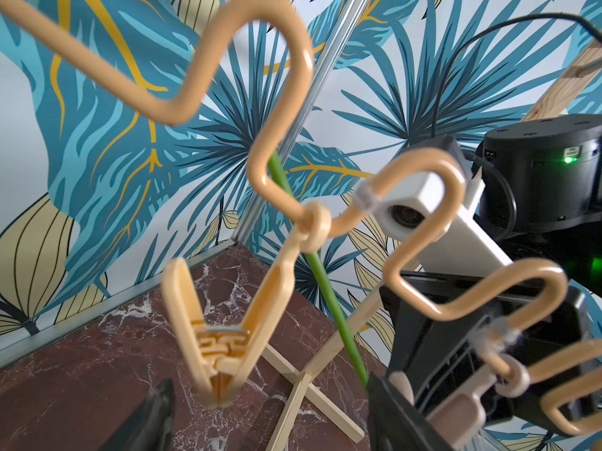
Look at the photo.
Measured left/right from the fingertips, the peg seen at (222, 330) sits 1.6 centimeters to the left.
